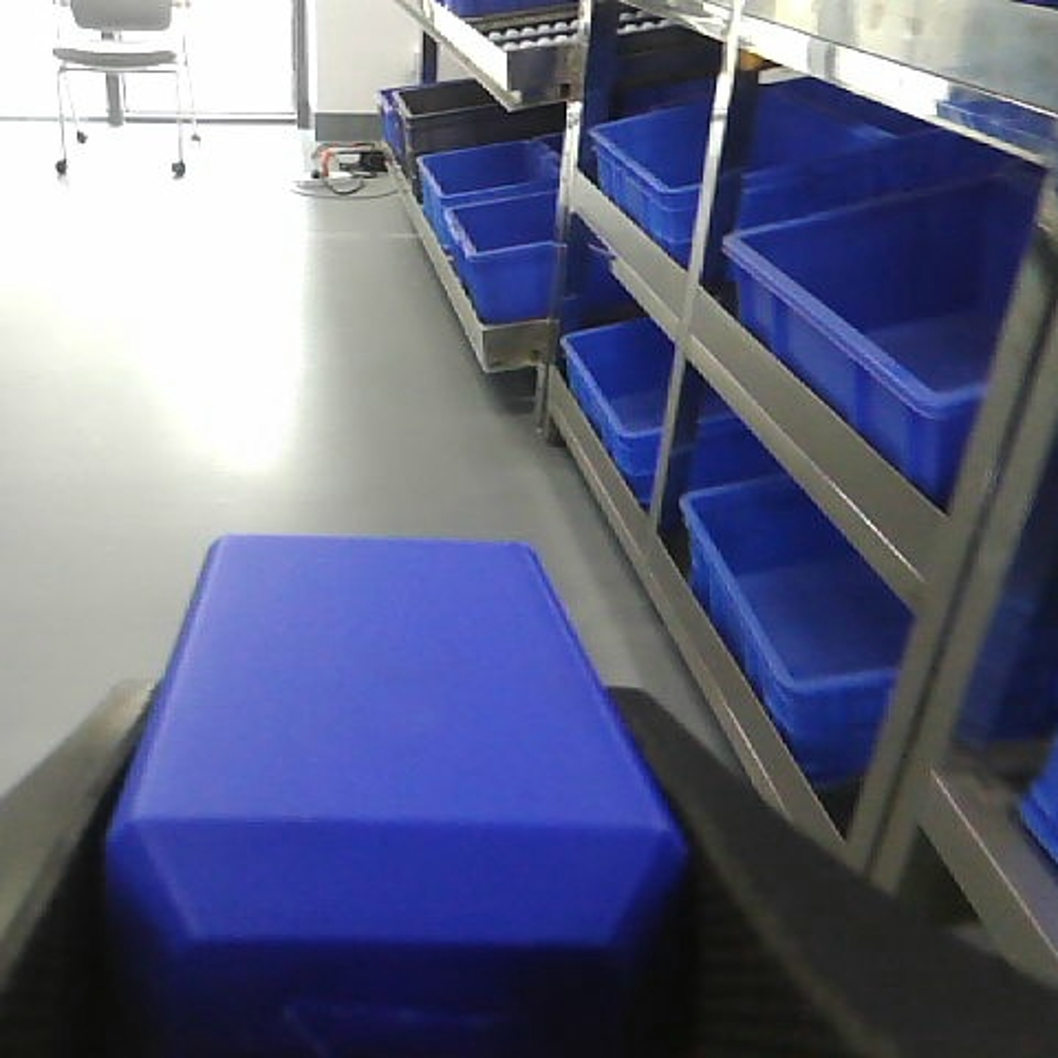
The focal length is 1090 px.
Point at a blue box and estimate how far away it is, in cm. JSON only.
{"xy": [395, 825], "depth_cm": 8.5}
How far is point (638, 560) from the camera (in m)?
1.716
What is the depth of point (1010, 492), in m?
0.839
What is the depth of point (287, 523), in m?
2.012
